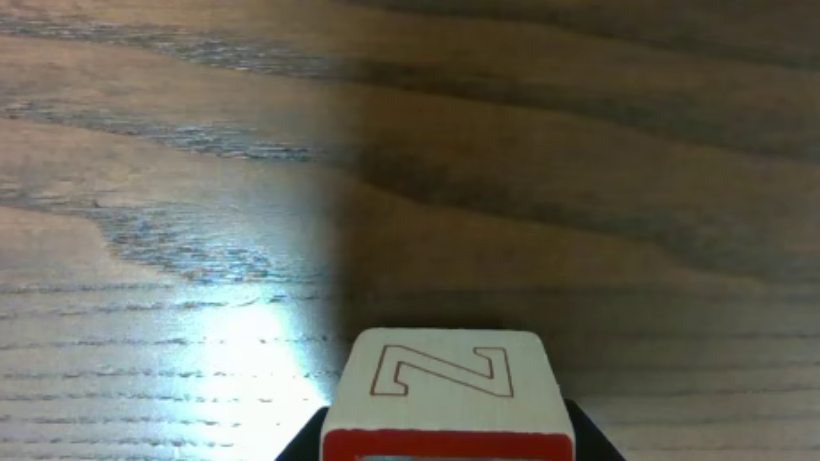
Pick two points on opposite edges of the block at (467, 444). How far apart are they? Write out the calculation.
Real size ≈ 3.0 cm
Opposite edges: (321, 444), (573, 444)
Apparent size = 573 − 321 = 252 px
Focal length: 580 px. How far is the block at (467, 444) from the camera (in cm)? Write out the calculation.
Depth = focal length × real size / apparent size = 580 × 3.0 / 252 = 6.9 cm
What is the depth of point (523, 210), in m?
0.094
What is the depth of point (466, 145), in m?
0.091
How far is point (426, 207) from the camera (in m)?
0.094
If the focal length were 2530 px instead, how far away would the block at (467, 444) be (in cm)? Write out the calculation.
Depth = focal length × real size / apparent size = 2530 × 3.0 / 252 = 30.1 cm
